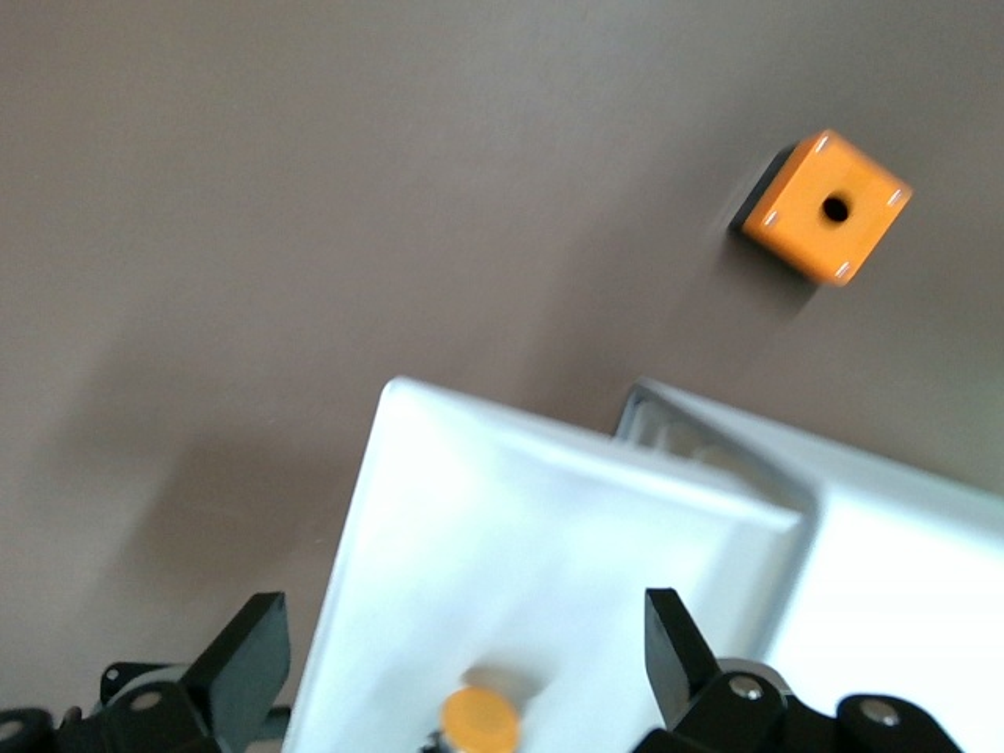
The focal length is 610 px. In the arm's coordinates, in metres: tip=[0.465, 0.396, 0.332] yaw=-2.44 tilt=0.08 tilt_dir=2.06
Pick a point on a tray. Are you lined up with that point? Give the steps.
Tray: pixel (518, 518)
Going straight down, the gripper lands at: (483, 463)
Gap right in the picture ≈ 0.016 m
Gap up in the picture ≈ -0.026 m
Picture right, in the arm's axes = (cos(yaw), sin(yaw)) = (cos(-2.44), sin(-2.44)) = (-0.764, -0.645)
Picture up, in the arm's axes = (-sin(yaw), cos(yaw)) = (0.645, -0.764)
Move = gap right × picture right + gap up × picture up = 0.016 × (-0.764, -0.645) + (-0.026) × (0.645, -0.764) = (-0.029, 0.010) m
Target = tip + move = (0.465, 0.396) + (-0.029, 0.010) = (0.436, 0.406) m
Distance to move = √((-0.029)² + 0.010²) = 0.031 m
Lined up (within 0.02 m)? 0.031 ≥ 0.02, so no
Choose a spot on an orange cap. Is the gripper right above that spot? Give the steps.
Orange cap: pixel (479, 719)
Going straight down, the gripper lands at: (483, 463)
Gap right in the picture ≈ -0.004 m
Gap up in the picture ≈ -0.127 m
Picture right, in the arm's axes = (cos(yaw), sin(yaw)) = (cos(-2.44), sin(-2.44)) = (-0.764, -0.645)
Picture up, in the arm's axes = (-sin(yaw), cos(yaw)) = (0.645, -0.764)
Move = gap right × picture right + gap up × picture up = -0.004 × (-0.764, -0.645) + (-0.127) × (0.645, -0.764) = (-0.079, 0.100) m
Target = tip + move = (0.465, 0.396) + (-0.079, 0.100) = (0.386, 0.496) m
Distance to move = √((-0.079)² + 0.100²) = 0.127 m
Lined up (within 0.02 m)? 0.127 ≥ 0.02, so no
